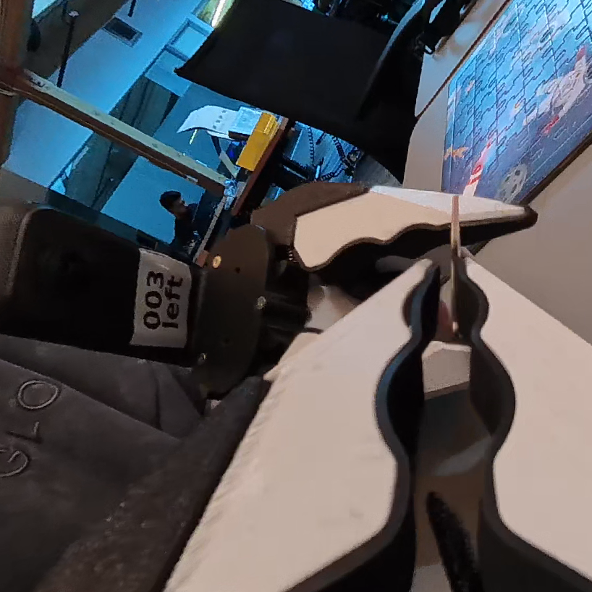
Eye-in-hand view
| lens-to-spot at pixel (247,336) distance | 244 millimetres |
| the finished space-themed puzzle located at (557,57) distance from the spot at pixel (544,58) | 20 millimetres |
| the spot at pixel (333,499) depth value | 74 millimetres |
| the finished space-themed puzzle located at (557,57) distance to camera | 383 millimetres |
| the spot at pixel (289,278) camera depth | 247 millimetres |
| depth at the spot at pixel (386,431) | 83 millimetres |
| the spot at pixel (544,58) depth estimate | 402 millimetres |
